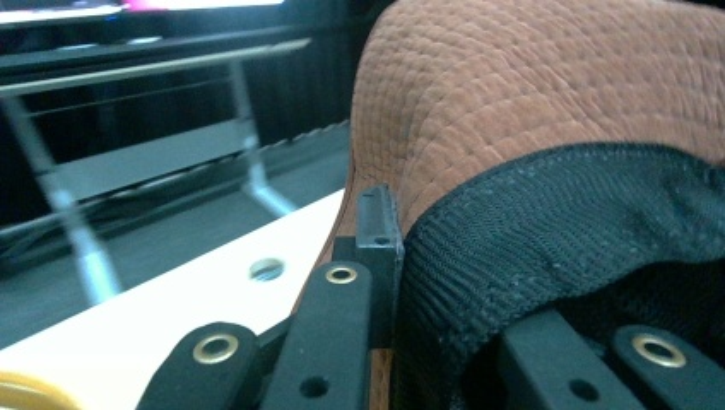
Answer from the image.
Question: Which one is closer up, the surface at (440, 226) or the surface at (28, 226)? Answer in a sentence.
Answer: Comparing the surface at (440, 226) and the surface at (28, 226), the smaller distance from the camera belongs to the surface at (440, 226).

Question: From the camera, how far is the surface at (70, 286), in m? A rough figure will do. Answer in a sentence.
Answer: The z-distance from the camera to the surface at (70, 286) is 1.3m.

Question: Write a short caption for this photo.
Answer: Gripper beside brown textured material and black mesh

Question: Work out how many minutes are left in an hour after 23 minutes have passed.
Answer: There are 37 minutes left, because 60 minus 23 is 37.

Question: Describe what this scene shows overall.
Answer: A close-up from a gripper shows its dark jaws with brass-coloured rings at a brown, quilted-looking textured item and a piece of black mesh fabric. They are over a white tabletop with a round metallic disc in it. In the dim background there is a metal-framed table or stand on a dark floor.

